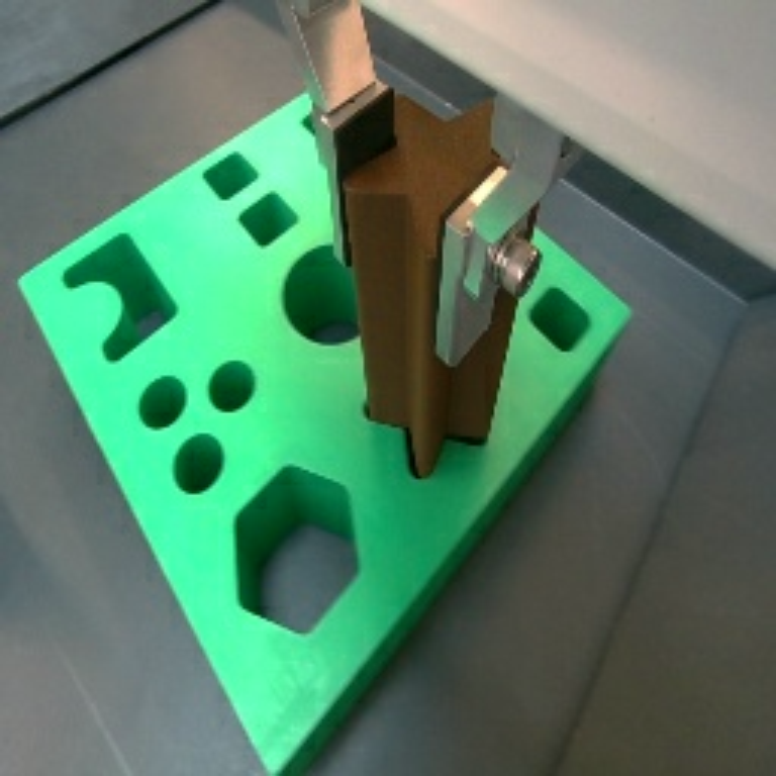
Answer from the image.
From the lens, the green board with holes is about 23.6 cm away.
